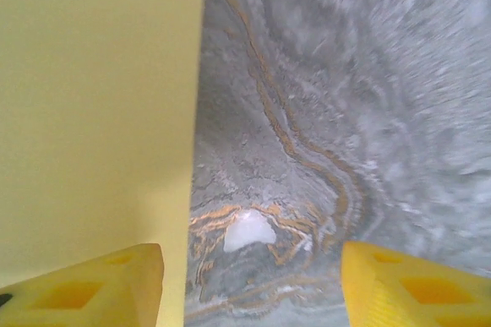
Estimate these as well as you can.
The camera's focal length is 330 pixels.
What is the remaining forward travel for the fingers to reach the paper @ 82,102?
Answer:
The fingertips would draw level with the paper @ 82,102 after a forward move of 0.8 inches.
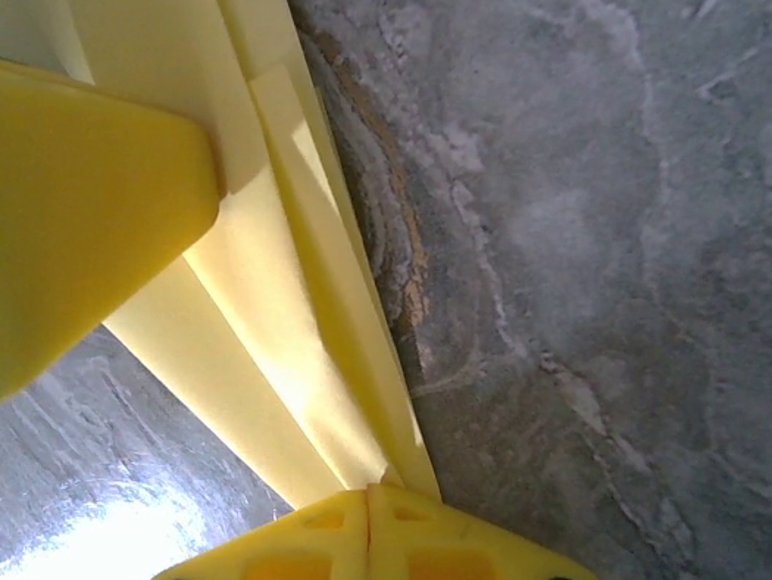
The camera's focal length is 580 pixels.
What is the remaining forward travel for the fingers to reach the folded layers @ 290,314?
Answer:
The fingertips would draw level with the folded layers @ 290,314 after a forward move of 0.3 inches.
